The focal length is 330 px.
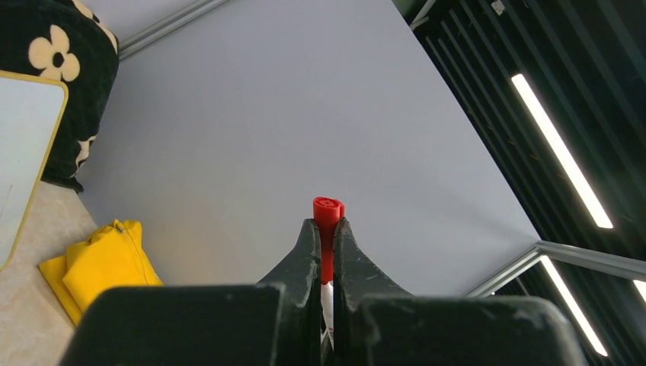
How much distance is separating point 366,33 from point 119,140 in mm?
698

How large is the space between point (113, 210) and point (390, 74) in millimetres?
796

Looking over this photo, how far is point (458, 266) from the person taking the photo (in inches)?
34.70

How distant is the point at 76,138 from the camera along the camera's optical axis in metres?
0.631

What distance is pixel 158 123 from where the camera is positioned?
83.4 centimetres

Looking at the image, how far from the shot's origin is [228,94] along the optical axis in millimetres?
849

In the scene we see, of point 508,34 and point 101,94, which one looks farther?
point 508,34

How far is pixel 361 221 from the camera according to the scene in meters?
0.865

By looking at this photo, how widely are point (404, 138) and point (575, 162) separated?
188.7cm

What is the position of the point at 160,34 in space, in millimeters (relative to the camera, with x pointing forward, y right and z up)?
(829, -428, 377)

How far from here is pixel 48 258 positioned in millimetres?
574

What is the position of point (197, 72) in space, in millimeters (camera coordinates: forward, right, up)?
(844, -338, 284)

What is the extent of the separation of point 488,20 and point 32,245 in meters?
2.677

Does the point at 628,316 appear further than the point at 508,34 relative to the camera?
Yes

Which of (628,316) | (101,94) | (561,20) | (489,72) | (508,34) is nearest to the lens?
(101,94)

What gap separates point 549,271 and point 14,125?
397.7cm

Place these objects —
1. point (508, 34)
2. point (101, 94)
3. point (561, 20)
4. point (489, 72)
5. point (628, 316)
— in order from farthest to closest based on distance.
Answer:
point (628, 316)
point (489, 72)
point (508, 34)
point (561, 20)
point (101, 94)

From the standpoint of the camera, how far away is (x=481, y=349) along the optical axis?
0.108ft

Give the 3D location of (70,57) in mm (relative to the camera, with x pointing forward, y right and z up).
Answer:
(535, -425, 207)

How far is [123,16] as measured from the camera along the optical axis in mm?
753

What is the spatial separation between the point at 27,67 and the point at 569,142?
2606 millimetres

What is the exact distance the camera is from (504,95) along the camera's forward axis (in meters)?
2.465

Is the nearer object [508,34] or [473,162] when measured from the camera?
[473,162]
